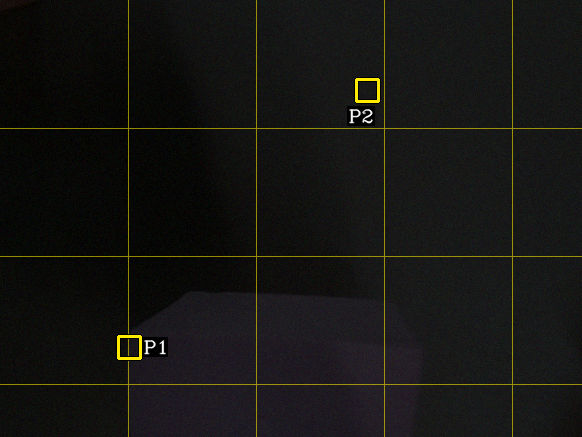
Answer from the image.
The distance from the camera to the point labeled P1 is 11 cm.
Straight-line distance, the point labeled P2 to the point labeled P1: 13 cm.
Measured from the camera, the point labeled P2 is 21 cm away.
